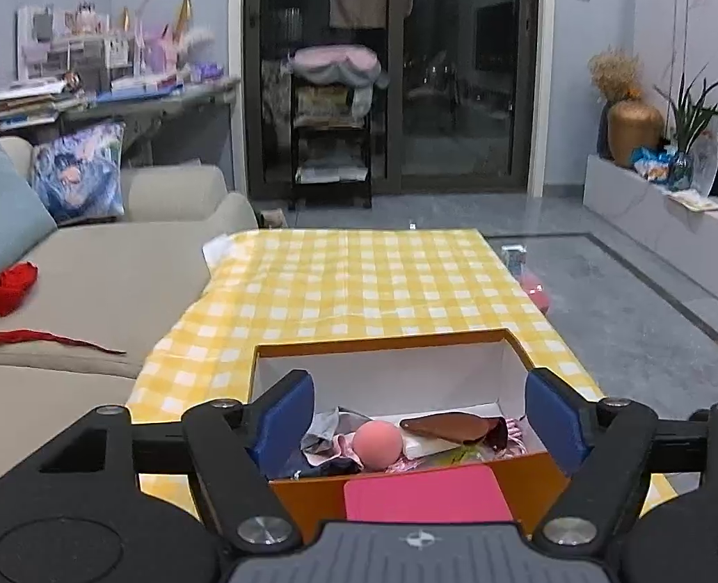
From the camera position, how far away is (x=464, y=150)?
9.716 feet

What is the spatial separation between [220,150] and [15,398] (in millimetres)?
2236

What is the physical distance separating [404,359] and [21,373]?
1.966ft

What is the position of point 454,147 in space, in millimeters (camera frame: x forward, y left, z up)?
(2948, -556, 846)

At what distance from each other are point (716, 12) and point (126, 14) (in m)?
2.870

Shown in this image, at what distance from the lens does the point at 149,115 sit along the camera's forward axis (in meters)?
1.608

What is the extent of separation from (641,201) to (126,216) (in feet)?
6.957

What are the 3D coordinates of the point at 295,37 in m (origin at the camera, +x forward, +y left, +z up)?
(2.553, 0.372, 1.355)

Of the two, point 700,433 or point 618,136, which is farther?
point 618,136

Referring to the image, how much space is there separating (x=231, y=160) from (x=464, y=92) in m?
1.373

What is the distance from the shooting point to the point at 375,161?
2879mm

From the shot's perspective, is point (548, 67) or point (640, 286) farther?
point (548, 67)

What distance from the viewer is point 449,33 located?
2.629m

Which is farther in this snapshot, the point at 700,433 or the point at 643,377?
the point at 643,377

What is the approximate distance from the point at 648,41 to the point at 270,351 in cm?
265.4

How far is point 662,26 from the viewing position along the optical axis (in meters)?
2.041

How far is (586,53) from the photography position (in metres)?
2.498

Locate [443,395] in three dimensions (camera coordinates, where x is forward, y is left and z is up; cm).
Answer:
(60.8, -9.9, -12.5)

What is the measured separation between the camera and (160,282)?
0.990 metres

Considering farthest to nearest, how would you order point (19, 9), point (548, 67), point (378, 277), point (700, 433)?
1. point (548, 67)
2. point (19, 9)
3. point (378, 277)
4. point (700, 433)

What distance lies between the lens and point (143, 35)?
221.4 cm

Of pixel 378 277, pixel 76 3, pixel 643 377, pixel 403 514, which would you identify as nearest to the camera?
pixel 403 514

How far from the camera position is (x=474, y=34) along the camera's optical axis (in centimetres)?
263.7
